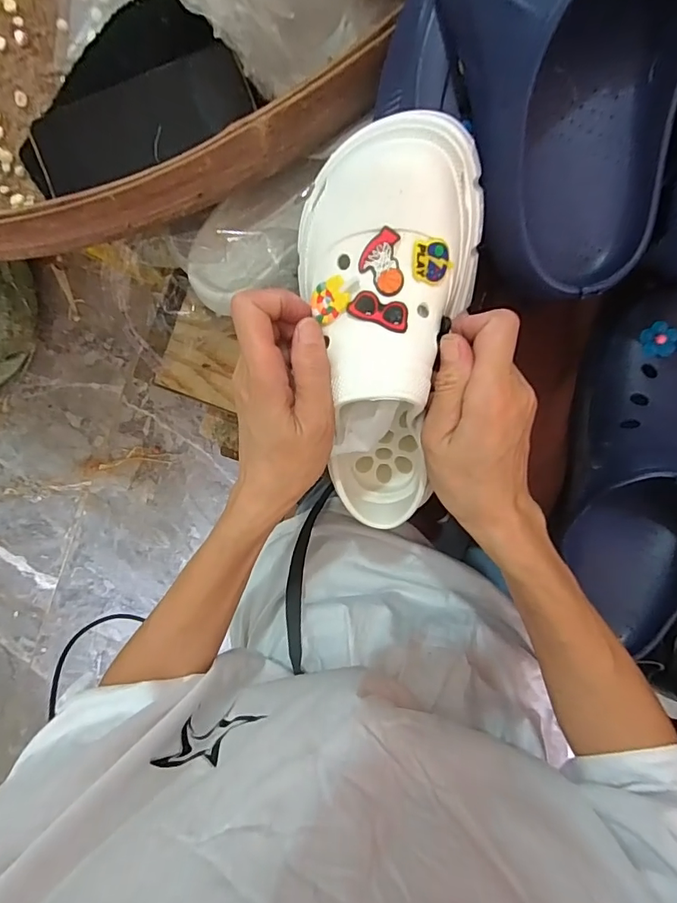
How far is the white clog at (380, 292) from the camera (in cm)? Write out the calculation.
Opposite edges: (419, 110), (364, 525)
Physical size ≈ 25.8 cm
Size in the image = √((419 - 364)² + (525 - 110)²) = 419 px
Focal length ≈ 470 px
Depth = focal length × physical size / size in the image = 470 × 25.8 / 419 = 28.9 cm
